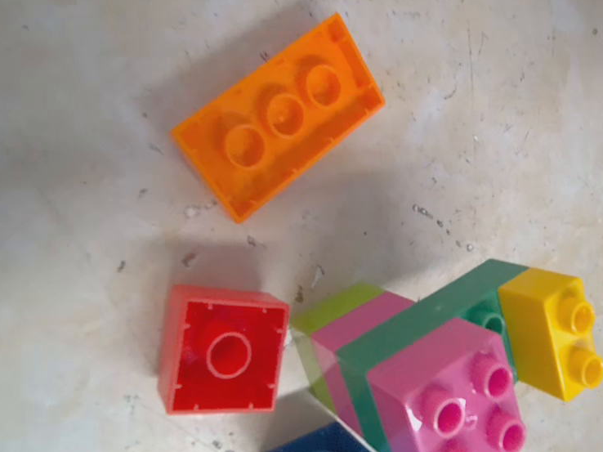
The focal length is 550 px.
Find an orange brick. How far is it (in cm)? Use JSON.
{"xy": [282, 117], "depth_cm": 17.2}
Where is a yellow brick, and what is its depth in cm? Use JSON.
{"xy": [549, 315], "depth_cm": 15.2}
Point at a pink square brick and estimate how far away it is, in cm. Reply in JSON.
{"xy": [445, 386], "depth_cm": 13.4}
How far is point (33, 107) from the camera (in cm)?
14.7
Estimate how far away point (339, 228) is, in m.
0.20
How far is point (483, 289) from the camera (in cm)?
16.6
